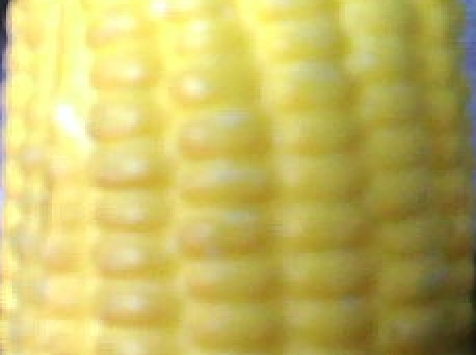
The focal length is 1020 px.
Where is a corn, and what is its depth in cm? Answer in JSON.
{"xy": [238, 250], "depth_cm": 7.4}
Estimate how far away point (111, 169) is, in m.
0.077
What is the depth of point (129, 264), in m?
0.075
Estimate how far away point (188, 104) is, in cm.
7.6
